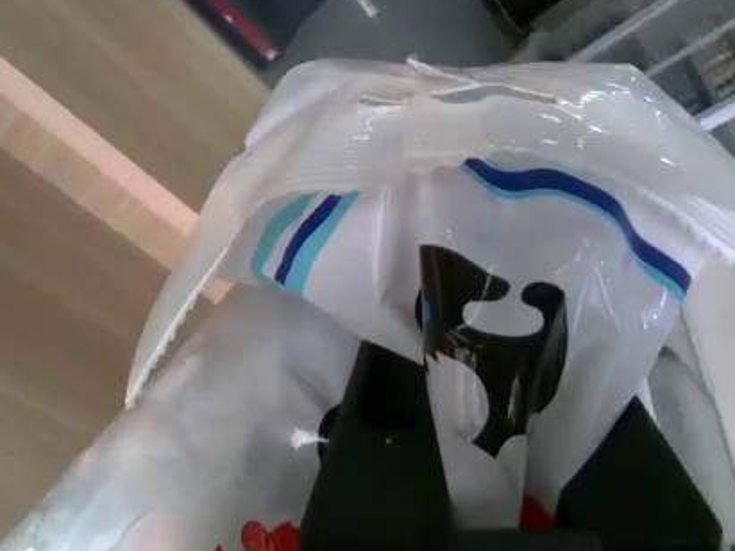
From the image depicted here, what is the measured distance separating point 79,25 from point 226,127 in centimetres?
13.2

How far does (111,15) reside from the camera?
48.9 cm

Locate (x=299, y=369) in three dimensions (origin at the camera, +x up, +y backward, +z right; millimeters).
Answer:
(-17, -109, -12)

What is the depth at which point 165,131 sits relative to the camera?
0.475 m

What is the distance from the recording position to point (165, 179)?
0.453 m

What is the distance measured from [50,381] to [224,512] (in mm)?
587

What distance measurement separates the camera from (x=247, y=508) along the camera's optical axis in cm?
10.5

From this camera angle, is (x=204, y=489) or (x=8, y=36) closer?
(x=204, y=489)

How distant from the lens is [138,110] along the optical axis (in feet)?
1.522

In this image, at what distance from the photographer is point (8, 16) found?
1.346 feet

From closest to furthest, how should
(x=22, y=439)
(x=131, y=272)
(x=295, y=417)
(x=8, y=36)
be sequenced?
(x=295, y=417), (x=8, y=36), (x=22, y=439), (x=131, y=272)

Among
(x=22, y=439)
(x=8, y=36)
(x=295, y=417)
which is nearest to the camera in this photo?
(x=295, y=417)

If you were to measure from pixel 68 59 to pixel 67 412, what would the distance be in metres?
0.352

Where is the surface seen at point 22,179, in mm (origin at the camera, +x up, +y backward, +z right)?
(103, -659, -370)

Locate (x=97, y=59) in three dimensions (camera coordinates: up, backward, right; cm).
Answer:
(16.2, -45.6, -20.1)

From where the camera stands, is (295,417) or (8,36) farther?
(8,36)

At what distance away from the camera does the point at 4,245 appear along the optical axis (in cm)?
63.0

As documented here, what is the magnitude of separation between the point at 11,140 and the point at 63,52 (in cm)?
24.4

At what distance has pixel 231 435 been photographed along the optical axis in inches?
4.30

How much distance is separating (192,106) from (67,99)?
112 millimetres

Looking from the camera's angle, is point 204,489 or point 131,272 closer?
point 204,489

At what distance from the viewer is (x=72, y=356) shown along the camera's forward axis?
0.638m

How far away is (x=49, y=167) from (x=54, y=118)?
0.858ft
